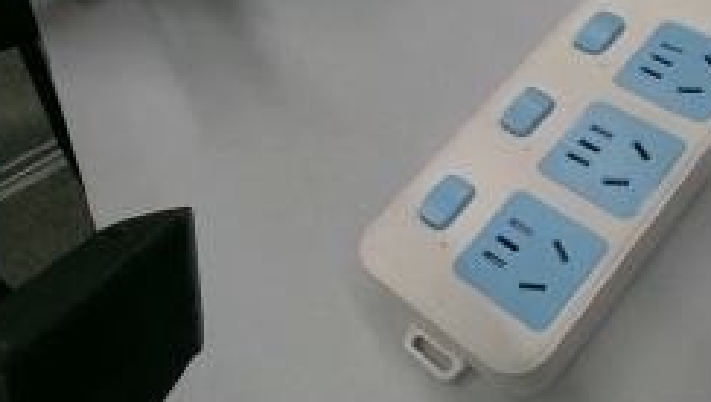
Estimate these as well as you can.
Operator: Is the distance from the camera to the spot at pixel (13, 167) greater than the distance to the spot at pixel (339, 237)?
Robot: yes
Operator: For this photo, is the spot at pixel (587, 286) or the spot at pixel (62, 359) closer to the camera?
Robot: That would be the spot at pixel (62, 359).
Operator: Is the spot at pixel (225, 362) nearer to the point the photo was taken from than the spot at pixel (33, 170)?
Robot: yes
Operator: Please tell me the depth of the spot at pixel (263, 53) as seen from the camera.
Robot: It's about 31.2 cm away.
